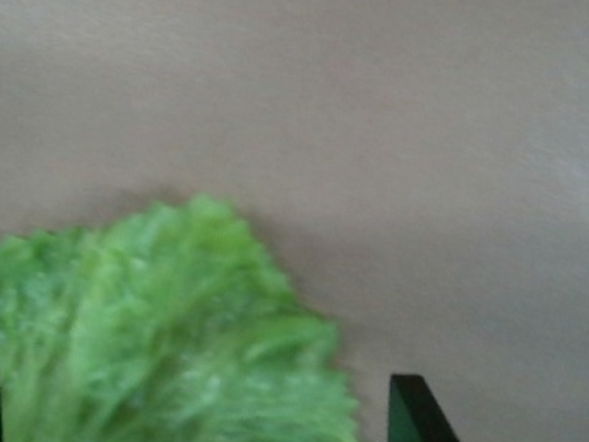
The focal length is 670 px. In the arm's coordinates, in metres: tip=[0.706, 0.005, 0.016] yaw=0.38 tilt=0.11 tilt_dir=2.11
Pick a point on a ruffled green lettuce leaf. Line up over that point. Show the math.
Ruffled green lettuce leaf: at (146, 369)
Where the gripper would land: (202, 378)
Error right in the picture ≈ -0.014 m
Error up in the picture ≈ 0.003 m
Picture right, in the arm's axes = (cos(yaw), sin(yaw)) = (cos(0.38), sin(0.38)) = (0.929, 0.371)
Picture up, in the arm's axes = (-sin(yaw), cos(yaw)) = (-0.371, 0.929)
Move = error right × picture right + error up × picture up = -0.014 × (0.929, 0.371) + 0.003 × (-0.371, 0.929) = (-0.014, -0.002) m
Goal = tip + move = (0.706, 0.005) + (-0.014, -0.002) = (0.692, 0.003) m
Distance to move = √((-0.014)² + (-0.002)²) = 0.014 m
Lined up before the move (within 0.02 m)? 0.014 < 0.02, so yes
